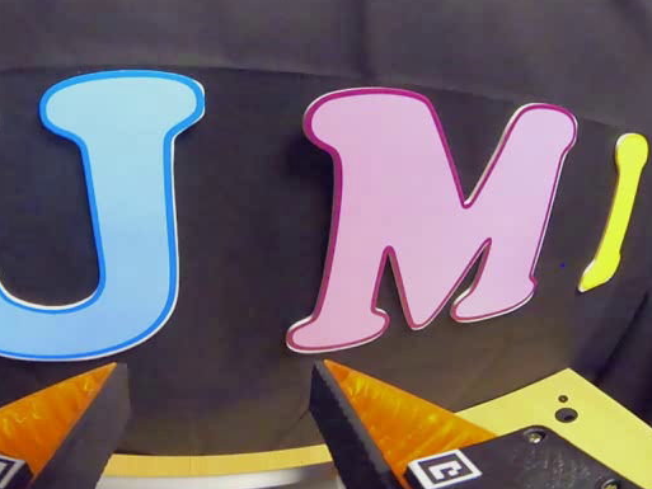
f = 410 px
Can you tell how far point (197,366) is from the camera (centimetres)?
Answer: about 40.6 centimetres
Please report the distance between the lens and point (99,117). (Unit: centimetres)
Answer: about 26.0 centimetres
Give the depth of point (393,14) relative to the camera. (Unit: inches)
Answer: about 12.3 inches
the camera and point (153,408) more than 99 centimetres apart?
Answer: no
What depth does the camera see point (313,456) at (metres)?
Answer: about 0.584 metres
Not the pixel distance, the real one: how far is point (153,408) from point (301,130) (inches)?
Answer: about 15.4 inches
